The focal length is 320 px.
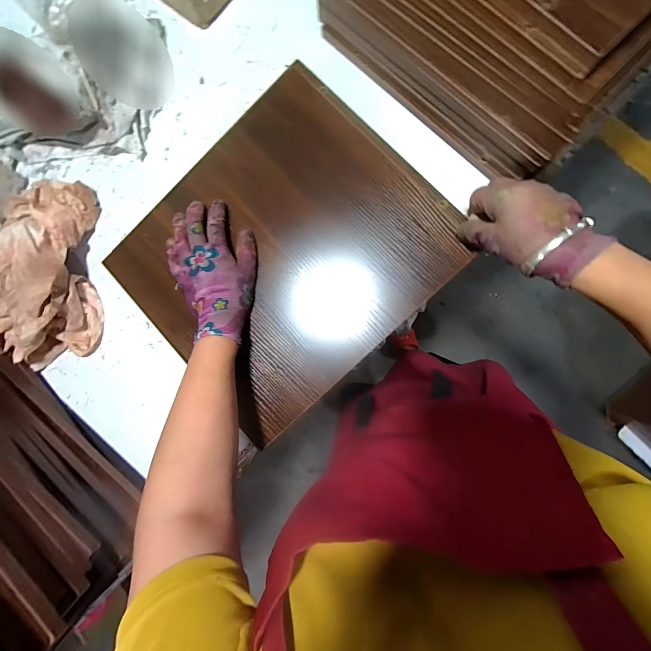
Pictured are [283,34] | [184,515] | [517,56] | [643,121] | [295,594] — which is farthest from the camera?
[643,121]

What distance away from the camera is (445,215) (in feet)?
1.32

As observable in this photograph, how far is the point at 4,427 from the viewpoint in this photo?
37.8 centimetres

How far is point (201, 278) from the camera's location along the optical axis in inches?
15.63

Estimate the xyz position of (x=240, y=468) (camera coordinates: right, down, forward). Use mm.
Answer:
(-291, 491, 1088)

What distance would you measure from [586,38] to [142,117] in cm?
53.3

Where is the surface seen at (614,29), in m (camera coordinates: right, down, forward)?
(0.230, -0.236, 0.253)

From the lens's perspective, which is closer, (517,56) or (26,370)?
(517,56)

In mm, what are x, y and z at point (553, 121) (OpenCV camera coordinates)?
(222, -199, 309)

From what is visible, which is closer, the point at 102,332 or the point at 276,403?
the point at 276,403

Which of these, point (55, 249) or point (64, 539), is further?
point (55, 249)

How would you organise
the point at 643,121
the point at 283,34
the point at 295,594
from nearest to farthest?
1. the point at 295,594
2. the point at 283,34
3. the point at 643,121

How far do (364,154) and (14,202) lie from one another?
50.2cm

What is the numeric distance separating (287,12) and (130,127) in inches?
11.29

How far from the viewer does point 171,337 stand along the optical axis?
0.44 meters

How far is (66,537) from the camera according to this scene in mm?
312

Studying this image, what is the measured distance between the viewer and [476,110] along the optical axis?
0.36 meters

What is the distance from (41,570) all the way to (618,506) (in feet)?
1.43

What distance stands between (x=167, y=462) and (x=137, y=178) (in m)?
0.43

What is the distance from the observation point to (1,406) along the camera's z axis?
1.320ft

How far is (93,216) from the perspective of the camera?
0.48m

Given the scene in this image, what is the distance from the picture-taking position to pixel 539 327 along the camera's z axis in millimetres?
1259

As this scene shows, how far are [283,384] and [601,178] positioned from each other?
1.74 meters
